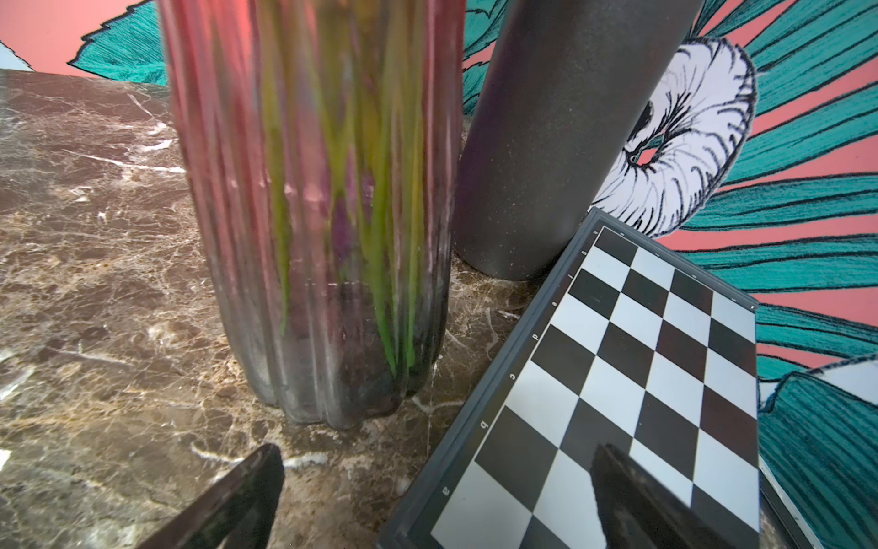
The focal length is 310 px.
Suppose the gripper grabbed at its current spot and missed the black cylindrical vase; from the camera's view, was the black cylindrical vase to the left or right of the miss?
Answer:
Right
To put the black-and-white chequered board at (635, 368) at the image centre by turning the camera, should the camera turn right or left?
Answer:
Right
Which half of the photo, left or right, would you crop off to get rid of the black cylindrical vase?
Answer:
Right
